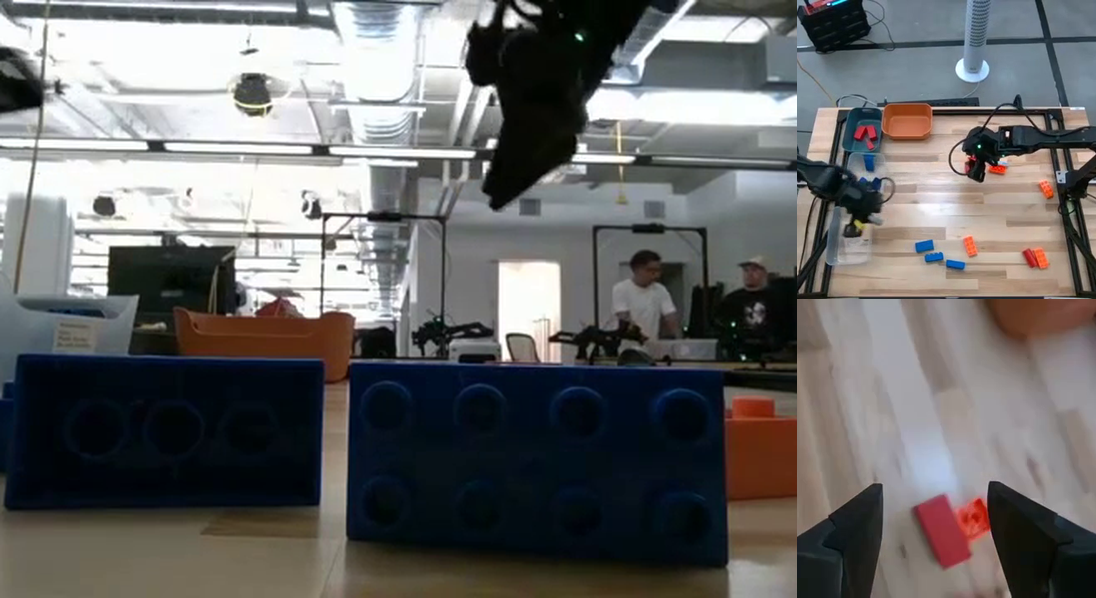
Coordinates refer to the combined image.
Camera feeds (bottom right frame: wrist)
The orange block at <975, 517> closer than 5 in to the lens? no
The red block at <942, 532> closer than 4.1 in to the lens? no
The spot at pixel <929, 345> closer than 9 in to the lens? no
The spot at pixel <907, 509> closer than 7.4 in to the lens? no
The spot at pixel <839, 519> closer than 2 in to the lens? no
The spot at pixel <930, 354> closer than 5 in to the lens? no
